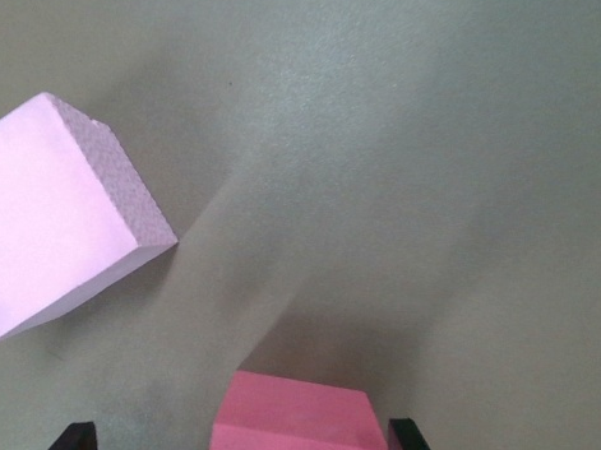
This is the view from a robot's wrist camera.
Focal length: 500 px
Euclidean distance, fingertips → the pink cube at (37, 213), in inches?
about 3.8 inches
